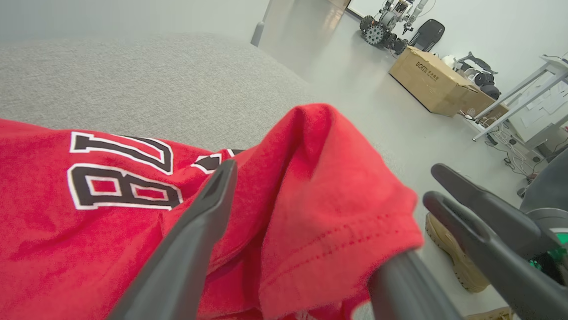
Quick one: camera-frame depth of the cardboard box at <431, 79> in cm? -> 191
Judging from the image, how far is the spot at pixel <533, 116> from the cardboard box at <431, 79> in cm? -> 168
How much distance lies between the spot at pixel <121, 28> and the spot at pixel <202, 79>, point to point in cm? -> 45
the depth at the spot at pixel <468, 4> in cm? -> 280
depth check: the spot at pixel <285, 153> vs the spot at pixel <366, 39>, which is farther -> spot at pixel <366, 39>
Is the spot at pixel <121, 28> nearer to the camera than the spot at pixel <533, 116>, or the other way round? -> spot at pixel <121, 28>
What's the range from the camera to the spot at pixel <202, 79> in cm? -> 31
